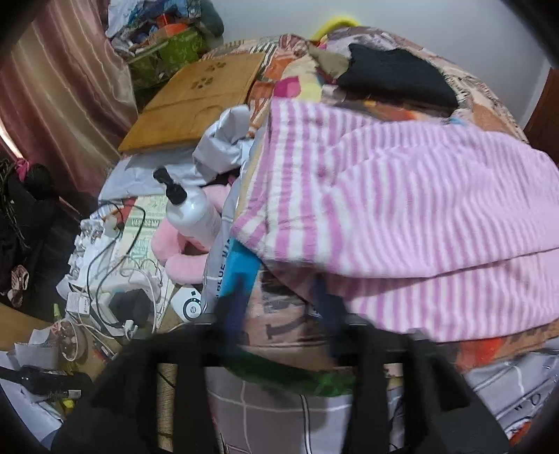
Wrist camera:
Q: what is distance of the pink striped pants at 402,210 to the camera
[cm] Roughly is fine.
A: 15
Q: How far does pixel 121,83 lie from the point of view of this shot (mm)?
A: 883
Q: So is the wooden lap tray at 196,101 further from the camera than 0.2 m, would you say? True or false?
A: true
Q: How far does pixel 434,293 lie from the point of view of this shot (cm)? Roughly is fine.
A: 12
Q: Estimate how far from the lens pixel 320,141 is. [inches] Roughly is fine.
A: 7
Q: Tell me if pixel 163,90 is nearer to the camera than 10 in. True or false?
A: false
